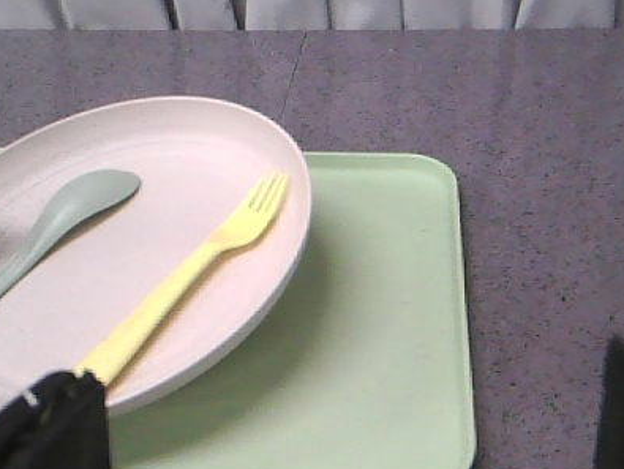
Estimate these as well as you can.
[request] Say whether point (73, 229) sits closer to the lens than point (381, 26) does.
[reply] Yes
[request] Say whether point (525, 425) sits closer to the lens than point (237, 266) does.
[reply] Yes
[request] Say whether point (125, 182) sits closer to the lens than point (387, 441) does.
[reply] No
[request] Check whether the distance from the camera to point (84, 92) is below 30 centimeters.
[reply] No
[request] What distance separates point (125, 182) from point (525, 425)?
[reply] 28.3 centimeters
